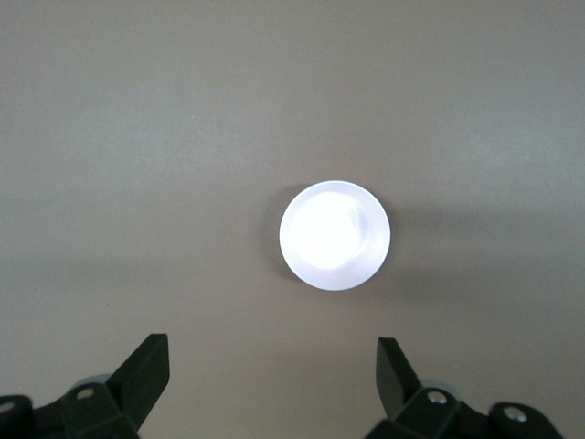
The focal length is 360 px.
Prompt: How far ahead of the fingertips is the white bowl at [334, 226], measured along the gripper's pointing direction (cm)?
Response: Looks like 25.7cm.

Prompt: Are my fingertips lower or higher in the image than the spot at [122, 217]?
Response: The fingertips are lower in the image.

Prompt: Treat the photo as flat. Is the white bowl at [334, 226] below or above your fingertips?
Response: In the photo, the white bowl at [334, 226] is above the fingertips.

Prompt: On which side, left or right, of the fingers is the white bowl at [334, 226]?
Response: My answer: right.

